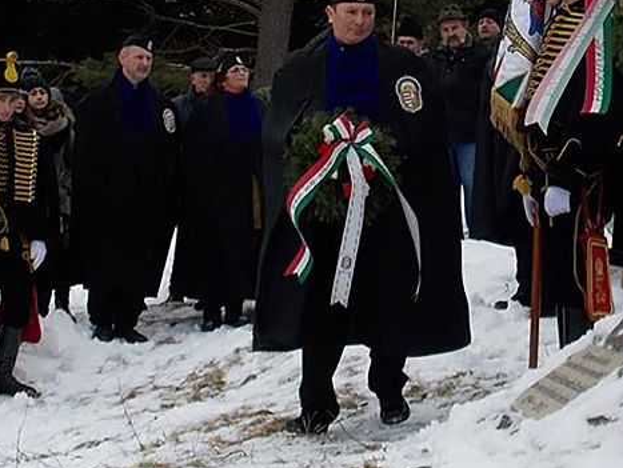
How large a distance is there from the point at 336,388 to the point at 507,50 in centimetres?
230

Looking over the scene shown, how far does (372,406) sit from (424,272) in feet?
3.01

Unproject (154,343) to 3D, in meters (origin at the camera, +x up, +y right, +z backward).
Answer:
(-0.89, -1.29, -10.39)

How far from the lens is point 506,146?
29.6ft

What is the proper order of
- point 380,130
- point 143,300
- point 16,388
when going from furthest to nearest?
point 143,300, point 16,388, point 380,130

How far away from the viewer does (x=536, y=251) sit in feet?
22.5

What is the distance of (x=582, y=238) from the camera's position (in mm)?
6716

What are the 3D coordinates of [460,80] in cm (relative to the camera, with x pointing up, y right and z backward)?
(150, 147, -1212)

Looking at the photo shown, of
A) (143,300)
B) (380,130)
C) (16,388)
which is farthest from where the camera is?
(143,300)

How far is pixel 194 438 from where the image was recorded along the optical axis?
687 cm

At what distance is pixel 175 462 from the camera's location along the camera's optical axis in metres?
6.30

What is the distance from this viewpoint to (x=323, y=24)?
21196 mm

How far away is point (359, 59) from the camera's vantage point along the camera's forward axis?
6680mm

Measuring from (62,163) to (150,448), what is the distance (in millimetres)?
4636

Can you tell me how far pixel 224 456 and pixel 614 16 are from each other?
298cm

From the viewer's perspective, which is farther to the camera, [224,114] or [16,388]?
[224,114]

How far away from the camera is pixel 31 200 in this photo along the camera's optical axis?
8.99m

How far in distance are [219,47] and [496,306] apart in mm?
13012

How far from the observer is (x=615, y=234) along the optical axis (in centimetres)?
852

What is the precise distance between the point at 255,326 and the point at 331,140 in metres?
1.14

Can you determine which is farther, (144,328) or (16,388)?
(144,328)

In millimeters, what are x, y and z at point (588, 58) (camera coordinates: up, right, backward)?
(930, 1466, -6490)

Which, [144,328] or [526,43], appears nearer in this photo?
[526,43]
